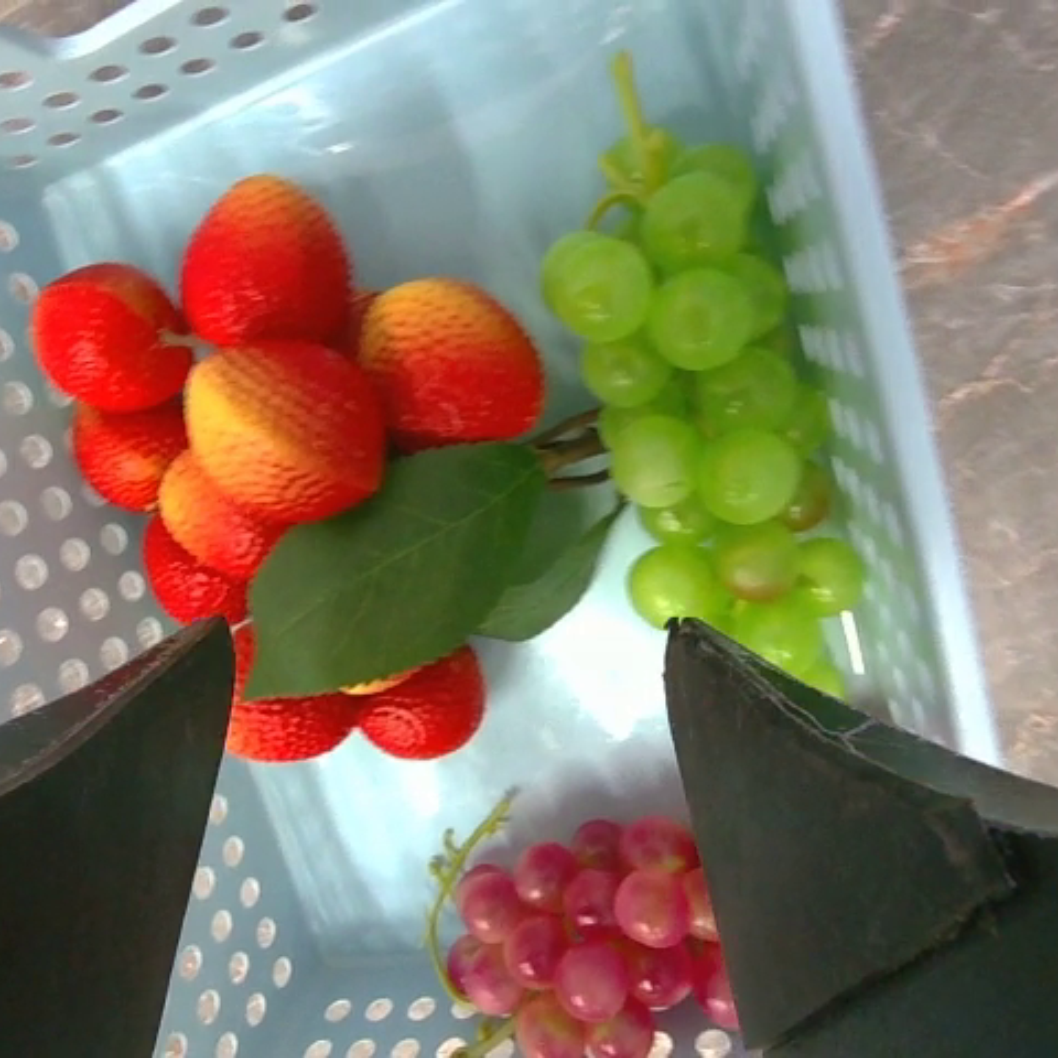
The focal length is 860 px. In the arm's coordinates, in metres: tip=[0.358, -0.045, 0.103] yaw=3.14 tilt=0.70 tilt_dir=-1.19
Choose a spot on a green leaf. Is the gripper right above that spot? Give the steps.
Green leaf: pixel (402, 574)
Going straight down, the gripper lands at: (488, 581)
Offset right in the image ≈ -0.016 m
Offset up in the image ≈ 0.003 m
Image right, in the arm's axes = (cos(yaw), sin(yaw)) = (cos(3.14), sin(3.14)) = (-1.000, 0.002)
Image up, in the arm's axes = (-sin(yaw), cos(yaw)) = (-0.002, -1.000)
Move = offset right × image right + offset up × image up = -0.016 × (-1.000, 0.002) + 0.003 × (-0.002, -1.000) = (0.016, -0.003) m
New position = tip + move = (0.358, -0.045) + (0.016, -0.003) = (0.374, -0.048) m
Length of the move = √(0.016² + (-0.003)²) = 0.016 m
Lined up (within 0.02 m)? 0.016 < 0.02, so yes
